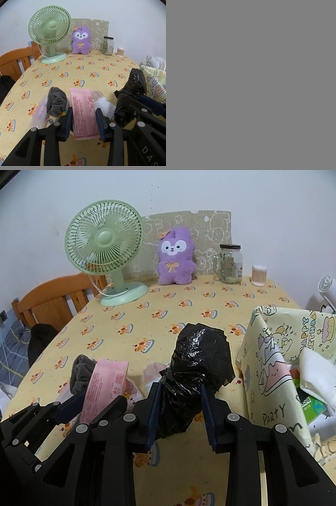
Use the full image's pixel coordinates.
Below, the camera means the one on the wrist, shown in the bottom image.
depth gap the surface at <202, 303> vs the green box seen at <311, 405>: 28.8 cm
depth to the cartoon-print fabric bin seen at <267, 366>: 10.5 cm
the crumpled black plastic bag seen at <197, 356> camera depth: 11.1 cm
